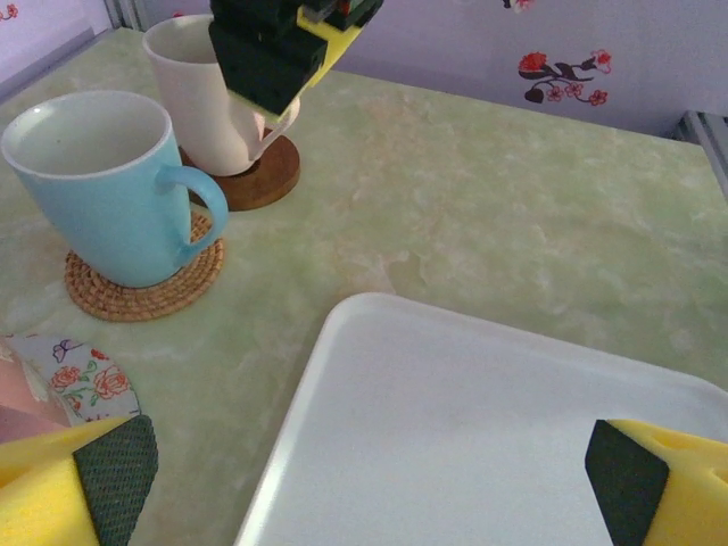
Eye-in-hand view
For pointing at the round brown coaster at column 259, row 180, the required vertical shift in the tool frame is down.
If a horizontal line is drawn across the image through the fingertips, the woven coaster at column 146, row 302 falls above it.
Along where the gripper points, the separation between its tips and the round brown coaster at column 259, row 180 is 30 cm.
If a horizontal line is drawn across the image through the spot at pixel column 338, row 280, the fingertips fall below it.
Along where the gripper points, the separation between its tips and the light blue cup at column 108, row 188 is 15 cm.
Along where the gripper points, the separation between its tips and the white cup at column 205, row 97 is 26 cm.
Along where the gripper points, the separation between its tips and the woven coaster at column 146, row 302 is 18 cm.
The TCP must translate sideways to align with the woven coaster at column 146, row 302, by 15 cm left.
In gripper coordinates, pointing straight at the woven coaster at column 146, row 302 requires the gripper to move down.
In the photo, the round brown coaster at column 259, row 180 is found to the left of the gripper.
